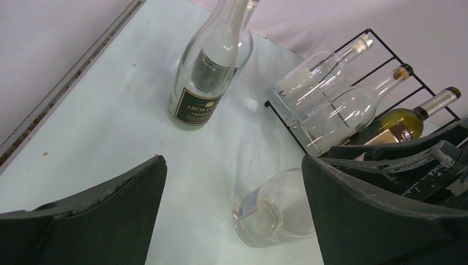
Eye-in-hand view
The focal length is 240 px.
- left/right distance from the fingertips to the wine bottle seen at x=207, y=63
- 3.6 centimetres left to line up with the wine bottle seen at x=207, y=63.
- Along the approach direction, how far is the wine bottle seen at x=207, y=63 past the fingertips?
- About 19.8 centimetres.
